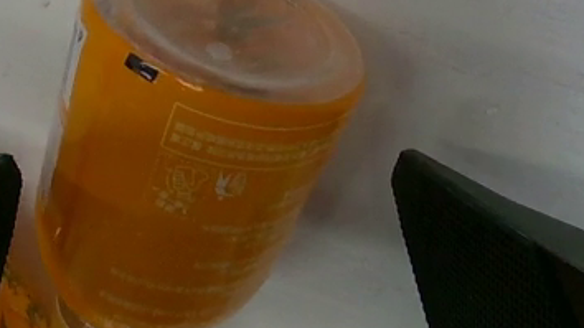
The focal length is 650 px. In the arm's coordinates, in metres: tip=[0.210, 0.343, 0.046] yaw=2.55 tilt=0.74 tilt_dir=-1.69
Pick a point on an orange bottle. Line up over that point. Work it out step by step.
Orange bottle: pixel (197, 106)
Spot straight below the gripper: (206, 157)
Offset right in the picture ≈ 0.010 m
Offset up in the picture ≈ 0.020 m
Picture right, in the arm's axes = (cos(yaw), sin(yaw)) = (cos(2.55), sin(2.55)) = (-0.830, 0.558)
Picture up, in the arm's axes = (-sin(yaw), cos(yaw)) = (-0.558, -0.830)
Move = offset right × picture right + offset up × picture up = 0.010 × (-0.830, 0.558) + 0.020 × (-0.558, -0.830) = (-0.019, -0.011) m
New position = tip + move = (0.210, 0.343) + (-0.019, -0.011) = (0.191, 0.332) m
Length of the move = √((-0.019)² + (-0.011)²) = 0.022 m
Lined up to begin with (within 0.02 m)? 0.022 ≥ 0.02, so no
